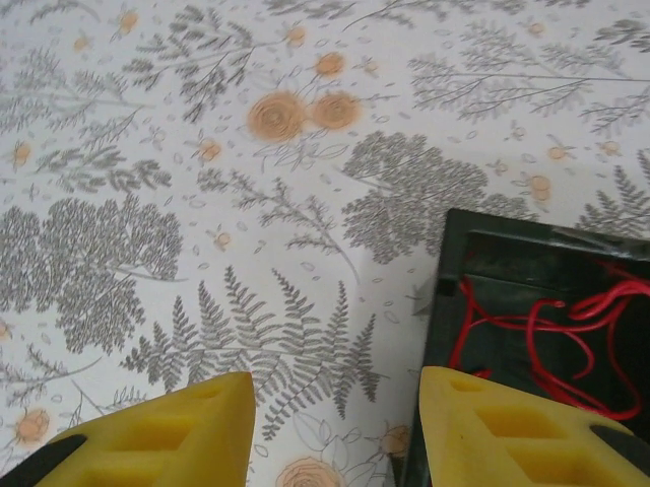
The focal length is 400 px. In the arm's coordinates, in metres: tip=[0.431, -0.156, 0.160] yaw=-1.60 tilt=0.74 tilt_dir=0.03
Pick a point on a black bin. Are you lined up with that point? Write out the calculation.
Black bin: pixel (477, 244)
Where the gripper would land, going straight down: (349, 372)
Offset right in the picture ≈ 0.059 m
Offset up in the picture ≈ 0.056 m
Picture right, in the arm's axes = (cos(yaw), sin(yaw)) = (cos(-1.60), sin(-1.60)) = (-0.029, -1.000)
Picture up, in the arm's axes = (-sin(yaw), cos(yaw)) = (1.000, -0.029)
Move = offset right × picture right + offset up × picture up = 0.059 × (-0.029, -1.000) + 0.056 × (1.000, -0.029) = (0.054, -0.061) m
Target = tip + move = (0.431, -0.156) + (0.054, -0.061) = (0.485, -0.217) m
Length of the move = √(0.054² + (-0.061)²) = 0.081 m
Lined up (within 0.02 m)? 0.081 ≥ 0.02, so no
